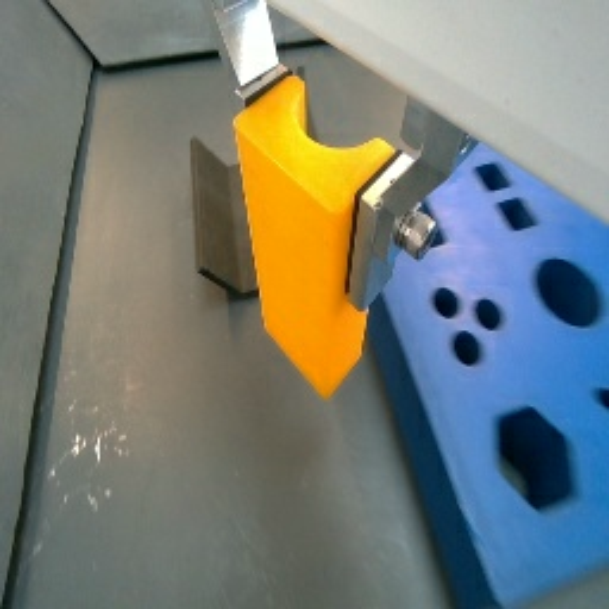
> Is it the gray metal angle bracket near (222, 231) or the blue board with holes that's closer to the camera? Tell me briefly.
The blue board with holes is nearer the lens.
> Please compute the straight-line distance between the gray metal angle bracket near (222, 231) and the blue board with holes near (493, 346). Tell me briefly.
approx 20.9 cm
